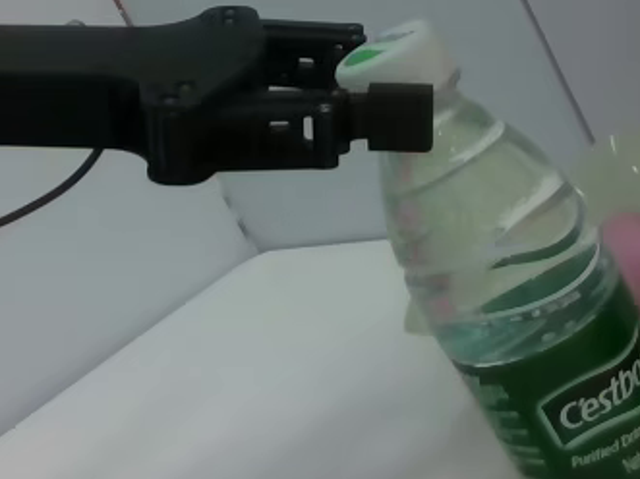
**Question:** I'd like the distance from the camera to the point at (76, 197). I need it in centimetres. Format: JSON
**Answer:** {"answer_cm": 91.2}

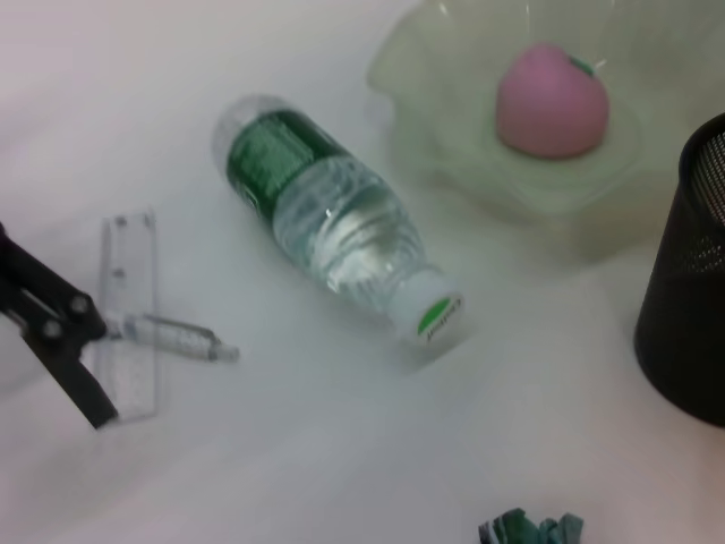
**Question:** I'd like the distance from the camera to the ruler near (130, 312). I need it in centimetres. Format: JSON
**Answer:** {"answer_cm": 35.9}

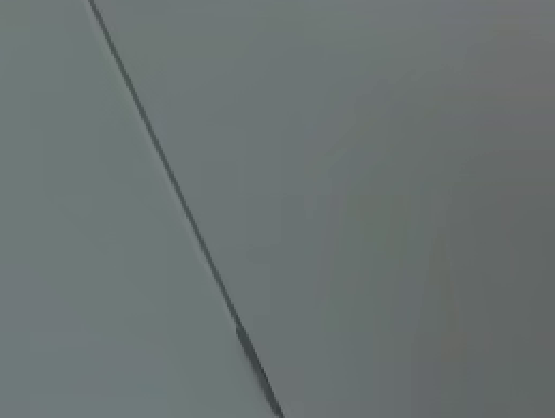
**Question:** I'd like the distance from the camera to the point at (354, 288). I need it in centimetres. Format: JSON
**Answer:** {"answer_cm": 61.3}

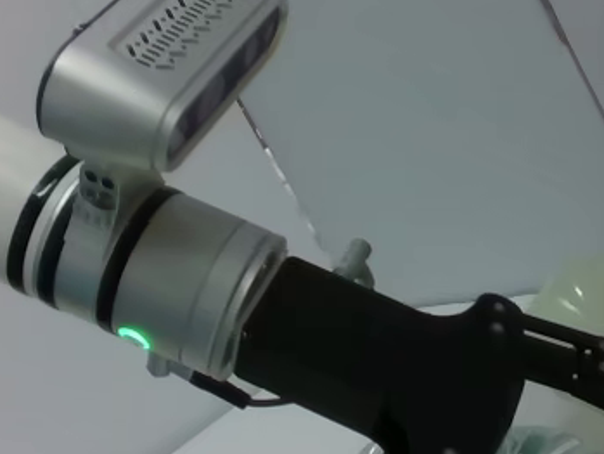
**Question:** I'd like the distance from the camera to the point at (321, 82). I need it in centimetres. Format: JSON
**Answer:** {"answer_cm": 86.7}

